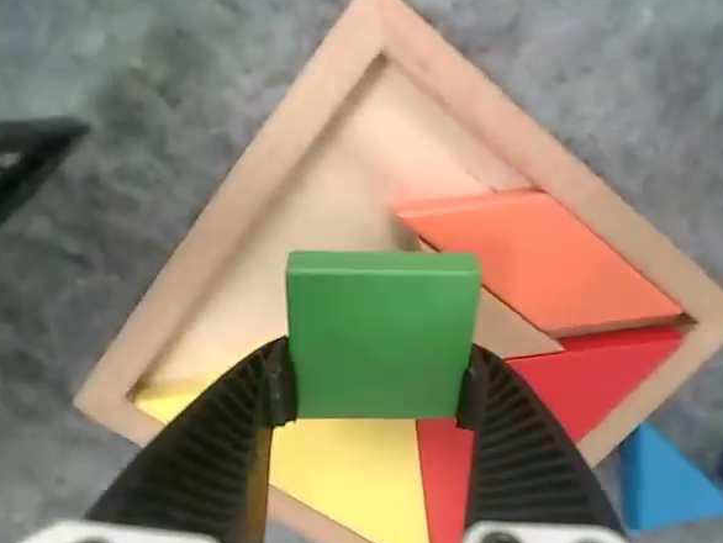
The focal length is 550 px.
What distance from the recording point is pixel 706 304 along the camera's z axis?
0.137 metres

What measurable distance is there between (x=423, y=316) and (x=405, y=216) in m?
0.029

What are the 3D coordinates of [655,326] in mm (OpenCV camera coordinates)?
(76, 14, 143)

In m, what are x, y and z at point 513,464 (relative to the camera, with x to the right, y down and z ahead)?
(0.025, 0.032, 0.092)

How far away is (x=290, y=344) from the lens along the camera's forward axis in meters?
0.111

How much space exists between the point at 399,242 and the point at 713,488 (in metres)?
0.118

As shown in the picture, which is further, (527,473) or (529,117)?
(529,117)

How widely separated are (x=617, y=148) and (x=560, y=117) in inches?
0.65

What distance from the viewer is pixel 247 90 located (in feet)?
0.413

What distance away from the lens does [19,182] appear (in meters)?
0.087

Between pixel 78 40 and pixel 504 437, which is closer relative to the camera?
pixel 504 437

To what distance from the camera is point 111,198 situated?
5.20 inches

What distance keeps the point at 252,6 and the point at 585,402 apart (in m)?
0.125

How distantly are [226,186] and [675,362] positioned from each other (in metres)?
0.120

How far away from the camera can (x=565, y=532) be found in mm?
76

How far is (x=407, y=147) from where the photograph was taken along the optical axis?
0.422 feet

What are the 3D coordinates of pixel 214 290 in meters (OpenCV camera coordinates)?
(-0.036, 0.005, 0.136)

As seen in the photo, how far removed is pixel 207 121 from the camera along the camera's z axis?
12.8cm

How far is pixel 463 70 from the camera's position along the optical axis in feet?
0.396

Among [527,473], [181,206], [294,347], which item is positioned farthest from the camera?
[181,206]

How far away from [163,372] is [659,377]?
0.128 m

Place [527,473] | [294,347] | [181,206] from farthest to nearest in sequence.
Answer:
[181,206] > [294,347] > [527,473]
